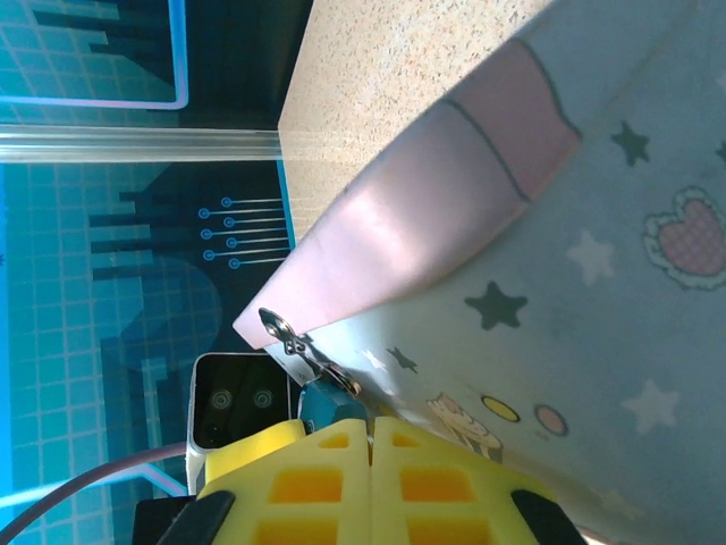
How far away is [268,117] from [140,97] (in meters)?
0.196

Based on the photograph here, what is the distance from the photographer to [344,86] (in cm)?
44.3

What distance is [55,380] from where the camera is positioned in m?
0.617

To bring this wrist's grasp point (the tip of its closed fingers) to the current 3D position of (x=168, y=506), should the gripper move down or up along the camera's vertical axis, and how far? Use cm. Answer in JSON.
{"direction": "down", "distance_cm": 4.8}

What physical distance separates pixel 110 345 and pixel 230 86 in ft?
1.387

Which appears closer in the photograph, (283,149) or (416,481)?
(416,481)

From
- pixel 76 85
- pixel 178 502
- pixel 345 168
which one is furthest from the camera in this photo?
pixel 76 85

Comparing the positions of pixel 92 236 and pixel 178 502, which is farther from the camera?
pixel 92 236

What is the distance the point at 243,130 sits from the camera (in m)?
0.767

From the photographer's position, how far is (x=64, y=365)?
0.626 meters

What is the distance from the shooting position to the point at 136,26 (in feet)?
1.726

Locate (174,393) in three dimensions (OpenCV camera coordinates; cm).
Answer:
(-28.6, 17.5, 66.4)

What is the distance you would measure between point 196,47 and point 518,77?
63.4 centimetres

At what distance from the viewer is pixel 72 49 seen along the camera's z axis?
542mm

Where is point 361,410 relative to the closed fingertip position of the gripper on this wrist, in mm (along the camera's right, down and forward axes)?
(-2, -3, 13)

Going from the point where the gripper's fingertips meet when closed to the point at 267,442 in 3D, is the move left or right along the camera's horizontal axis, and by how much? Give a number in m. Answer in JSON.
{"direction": "left", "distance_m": 0.026}

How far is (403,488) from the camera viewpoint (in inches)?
2.64

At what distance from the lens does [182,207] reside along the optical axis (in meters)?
0.735

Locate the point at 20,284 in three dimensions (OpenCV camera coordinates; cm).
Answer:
(-49.5, 1.1, 63.2)

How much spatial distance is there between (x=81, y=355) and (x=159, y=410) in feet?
0.446

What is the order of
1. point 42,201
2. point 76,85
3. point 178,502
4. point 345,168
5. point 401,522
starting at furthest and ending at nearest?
1. point 42,201
2. point 76,85
3. point 345,168
4. point 178,502
5. point 401,522

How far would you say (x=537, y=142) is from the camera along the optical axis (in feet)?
0.177

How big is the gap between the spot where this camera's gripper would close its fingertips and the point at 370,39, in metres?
0.370

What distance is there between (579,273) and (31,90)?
759mm

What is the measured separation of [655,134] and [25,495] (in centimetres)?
77.1

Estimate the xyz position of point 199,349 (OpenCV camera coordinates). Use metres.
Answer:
(-0.258, 0.112, 0.691)

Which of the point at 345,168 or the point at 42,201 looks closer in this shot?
the point at 345,168
